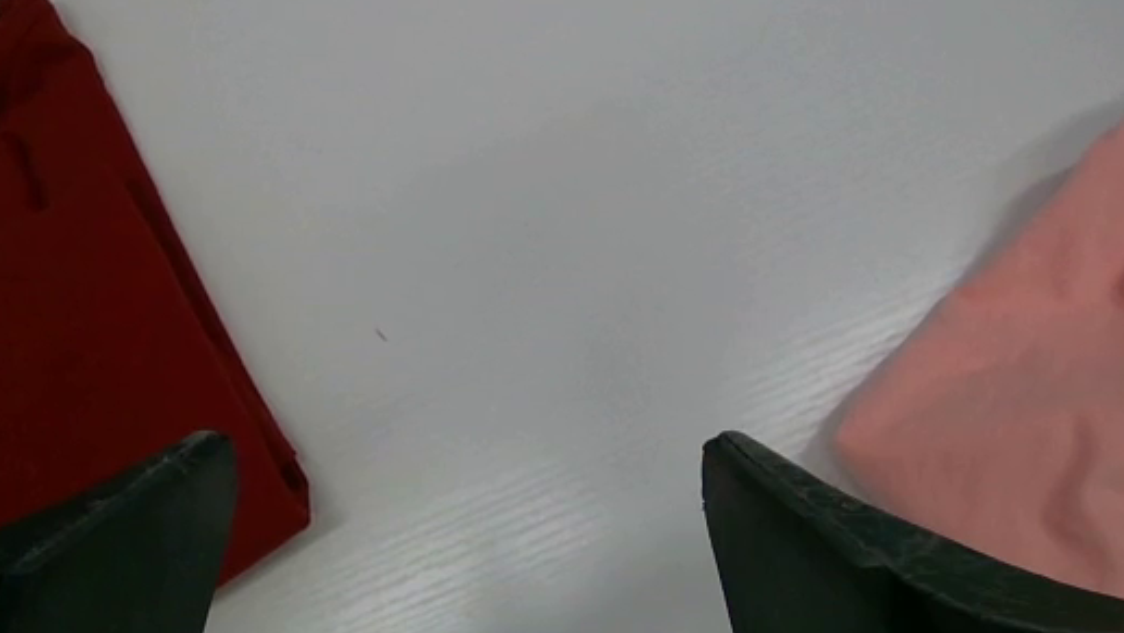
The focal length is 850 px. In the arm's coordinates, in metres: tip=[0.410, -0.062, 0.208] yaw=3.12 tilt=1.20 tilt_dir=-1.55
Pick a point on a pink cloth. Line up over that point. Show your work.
Pink cloth: pixel (1022, 431)
Where the gripper would land: (547, 540)
Offset right in the image: about 0.169 m
Offset up in the image: about 0.031 m
Image right, in the arm's axes = (cos(yaw), sin(yaw)) = (cos(3.12), sin(3.12)) = (-1.000, 0.022)
Image up, in the arm's axes = (-sin(yaw), cos(yaw)) = (-0.022, -1.000)
Move = offset right * image right + offset up * image up = 0.169 * (-1.000, 0.022) + 0.031 * (-0.022, -1.000) = (-0.170, -0.027) m
Goal = tip + move = (0.410, -0.062) + (-0.170, -0.027) = (0.240, -0.089) m
Distance to move = sqrt((-0.170)^2 + (-0.027)^2) = 0.172 m
Lined up to begin with (within 0.02 m)? 0.172 >= 0.02, so no
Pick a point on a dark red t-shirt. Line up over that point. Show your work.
Dark red t-shirt: pixel (11, 333)
Where the gripper would land: (547, 540)
Offset right in the image: about -0.212 m
Offset up in the image: about 0.081 m
Image right, in the arm's axes = (cos(yaw), sin(yaw)) = (cos(3.12), sin(3.12)) = (-1.000, 0.022)
Image up, in the arm's axes = (-sin(yaw), cos(yaw)) = (-0.022, -1.000)
Move = offset right * image right + offset up * image up = -0.212 * (-1.000, 0.022) + 0.081 * (-0.022, -1.000) = (0.210, -0.086) m
Goal = tip + move = (0.410, -0.062) + (0.210, -0.086) = (0.620, -0.148) m
Distance to move = sqrt(0.210^2 + (-0.086)^2) = 0.227 m
Lined up to begin with (within 0.02 m)? 0.227 >= 0.02, so no
